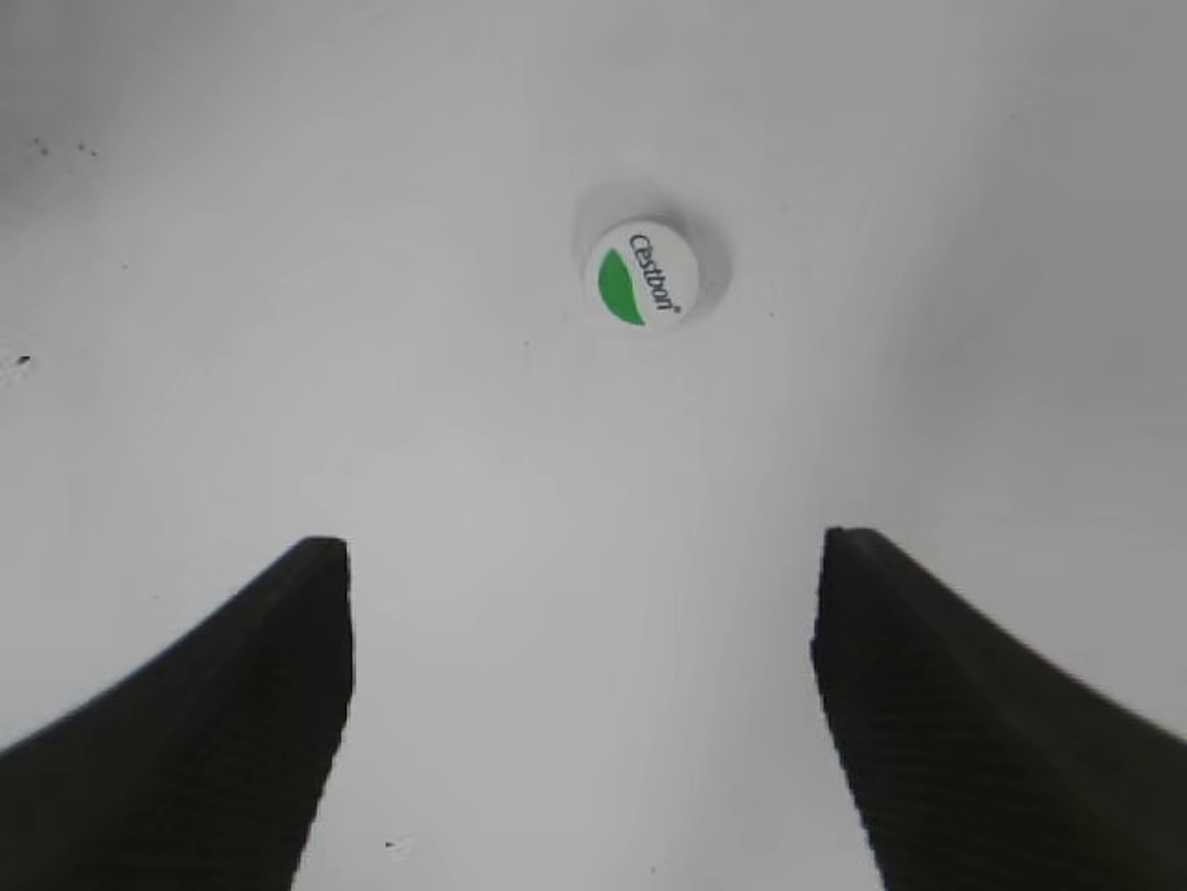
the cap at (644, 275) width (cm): 3
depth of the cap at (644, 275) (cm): 23
